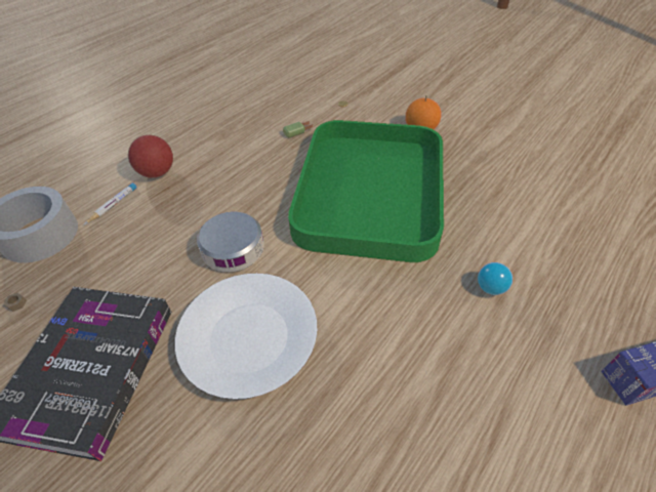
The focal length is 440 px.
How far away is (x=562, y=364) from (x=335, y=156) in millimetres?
446

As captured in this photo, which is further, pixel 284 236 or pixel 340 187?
pixel 340 187

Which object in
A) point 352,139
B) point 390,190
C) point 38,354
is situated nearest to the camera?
point 38,354

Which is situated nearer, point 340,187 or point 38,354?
point 38,354

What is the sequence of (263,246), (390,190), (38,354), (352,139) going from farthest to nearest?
1. (352,139)
2. (390,190)
3. (263,246)
4. (38,354)

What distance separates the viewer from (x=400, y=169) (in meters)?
0.700

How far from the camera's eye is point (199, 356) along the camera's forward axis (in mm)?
485

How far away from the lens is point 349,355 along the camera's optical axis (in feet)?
1.619

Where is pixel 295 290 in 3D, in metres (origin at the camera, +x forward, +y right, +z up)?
(0.530, -0.039, -0.054)

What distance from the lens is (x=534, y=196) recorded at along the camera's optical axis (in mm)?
657

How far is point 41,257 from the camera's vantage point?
595 mm

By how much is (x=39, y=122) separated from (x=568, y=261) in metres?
0.927

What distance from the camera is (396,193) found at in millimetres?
664

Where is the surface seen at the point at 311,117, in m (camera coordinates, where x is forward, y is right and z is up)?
(0.810, -0.031, 0.238)

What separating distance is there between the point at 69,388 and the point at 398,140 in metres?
0.586

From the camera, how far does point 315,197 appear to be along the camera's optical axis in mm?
662

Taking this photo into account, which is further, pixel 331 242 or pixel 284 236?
pixel 284 236

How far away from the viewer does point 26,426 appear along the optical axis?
0.421 meters

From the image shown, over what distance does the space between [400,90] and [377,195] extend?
314 millimetres

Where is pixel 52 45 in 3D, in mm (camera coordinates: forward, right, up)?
(1036, -652, 475)

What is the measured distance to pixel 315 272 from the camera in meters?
0.572

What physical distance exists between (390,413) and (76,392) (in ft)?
1.048

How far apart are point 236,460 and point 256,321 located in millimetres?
153
